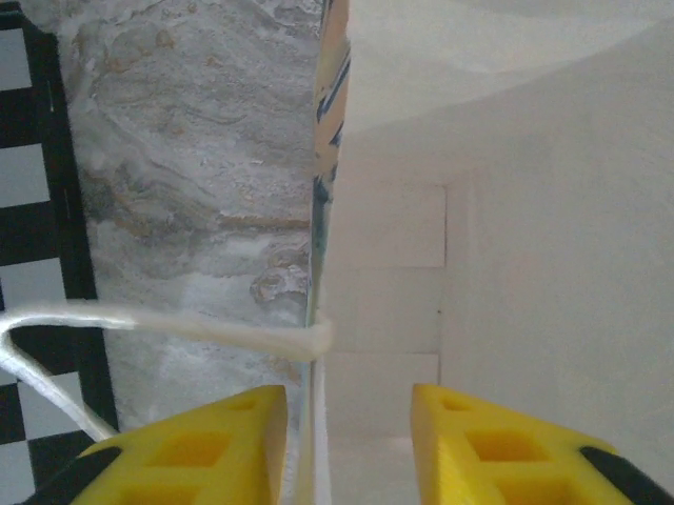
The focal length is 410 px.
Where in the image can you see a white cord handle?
(158,326)

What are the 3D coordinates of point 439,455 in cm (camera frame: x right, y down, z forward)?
(1.7, 3.5, 7.1)

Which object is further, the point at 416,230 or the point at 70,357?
the point at 416,230

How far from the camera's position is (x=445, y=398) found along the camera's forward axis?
0.081 m

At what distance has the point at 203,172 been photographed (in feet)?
1.077

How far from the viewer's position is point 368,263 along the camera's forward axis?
33.6 cm

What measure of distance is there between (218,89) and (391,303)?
0.726ft

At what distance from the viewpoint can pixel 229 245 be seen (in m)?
0.329

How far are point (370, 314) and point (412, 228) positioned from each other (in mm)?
78

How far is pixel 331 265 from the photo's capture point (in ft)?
1.096

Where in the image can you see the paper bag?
(506, 210)

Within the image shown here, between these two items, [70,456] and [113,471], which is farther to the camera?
[70,456]

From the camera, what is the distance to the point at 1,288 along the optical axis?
277mm

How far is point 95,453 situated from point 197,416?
0.055 feet

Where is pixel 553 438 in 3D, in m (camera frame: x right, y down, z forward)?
(0.034, 0.030, 0.066)

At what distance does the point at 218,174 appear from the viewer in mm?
329

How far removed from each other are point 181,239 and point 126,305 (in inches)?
2.64

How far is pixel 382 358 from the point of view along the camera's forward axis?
1.101ft

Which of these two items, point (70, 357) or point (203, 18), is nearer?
point (70, 357)
